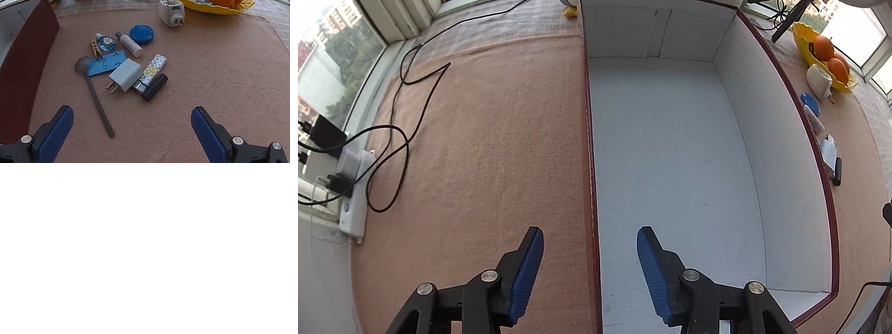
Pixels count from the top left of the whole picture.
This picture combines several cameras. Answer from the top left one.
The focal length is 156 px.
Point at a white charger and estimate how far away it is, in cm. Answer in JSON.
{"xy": [125, 78], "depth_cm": 24.3}
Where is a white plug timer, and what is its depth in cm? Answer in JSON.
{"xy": [172, 12], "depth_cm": 31.5}
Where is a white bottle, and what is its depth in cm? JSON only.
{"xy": [130, 46], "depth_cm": 29.1}
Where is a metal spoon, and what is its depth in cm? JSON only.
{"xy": [95, 95], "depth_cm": 25.1}
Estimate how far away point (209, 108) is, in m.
0.23
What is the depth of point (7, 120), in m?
0.17
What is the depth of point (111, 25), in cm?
35.7
